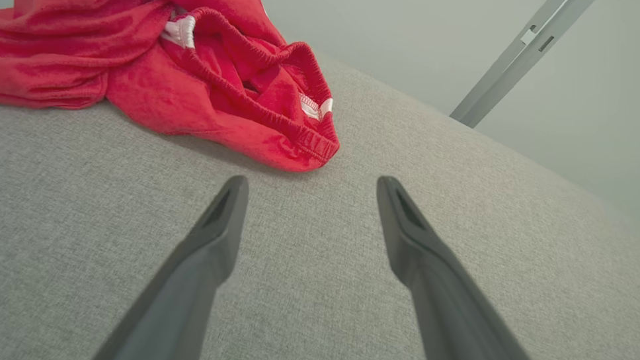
Question: Give the 3D distance separating the spot at pixel (228,63) and the spot at pixel (367,180). No need to be exact.
Answer: 155mm

Question: Where along the depth axis is the spot at pixel (463,204), counting from the camera? No need to be exact.
Answer: 324mm

Question: Work out how far the spot at pixel (49,263) is from the spot at pixel (415,79). No need to be exact.
Answer: 758mm

Question: Okay, the spot at pixel (161,245) versus the spot at pixel (367,180): which one's closer to the camera?
Answer: The spot at pixel (161,245)

Question: How far is the spot at pixel (49,263) from me, looking through this camera? No need to be exact.
Answer: 157mm

